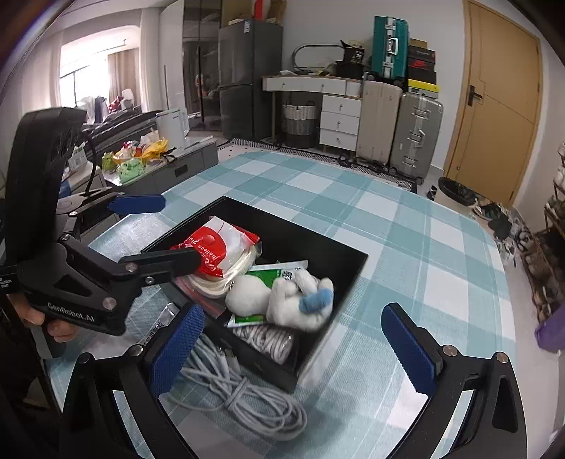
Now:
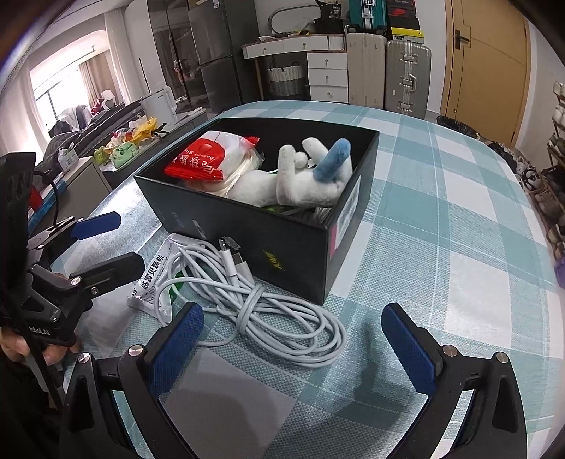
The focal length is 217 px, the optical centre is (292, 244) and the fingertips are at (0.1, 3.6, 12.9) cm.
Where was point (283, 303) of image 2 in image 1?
[262, 392]
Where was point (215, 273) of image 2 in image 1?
[212, 367]
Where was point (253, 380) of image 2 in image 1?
[233, 439]
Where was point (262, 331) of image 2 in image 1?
[244, 411]
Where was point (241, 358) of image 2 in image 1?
[225, 422]
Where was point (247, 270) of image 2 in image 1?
[237, 364]
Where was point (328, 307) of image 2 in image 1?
[296, 396]
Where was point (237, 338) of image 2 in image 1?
[223, 409]
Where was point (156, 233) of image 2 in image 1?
[157, 295]
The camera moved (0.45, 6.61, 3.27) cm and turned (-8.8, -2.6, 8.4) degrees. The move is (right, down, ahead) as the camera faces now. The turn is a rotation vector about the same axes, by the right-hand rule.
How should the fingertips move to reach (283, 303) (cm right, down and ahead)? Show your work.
In image 1: (262, 392)
Lens distortion: too large to triangulate
Estimated depth ≈ 14.2 cm
Right of the camera = (x − centre x) × depth / focal length = (283 − 292) × 14.2 / 217 = -0.6 cm
Down from the camera = (y − centre y) × depth / focal length = (303 − 244) × 14.2 / 217 = 3.9 cm
Offset = (right, down, depth) − fingertips = (-0.6, 3.9, 14.2) − (0.1, 3.6, 12.9) = (-0.7, 0.3, 1.3) cm
Between the fingers? maybe
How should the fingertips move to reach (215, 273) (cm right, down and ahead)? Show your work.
In image 1: (212, 367)
Lens distortion: too large to triangulate
Estimated depth ≈ 14.1 cm
Right of the camera ≈ -5.3 cm
Down from the camera ≈ 2.0 cm
Offset = (right, down, depth) − fingertips = (-5.3, 2.0, 14.1) − (0.1, 3.6, 12.9) = (-5.4, -1.6, 1.2) cm
Between the fingers? no
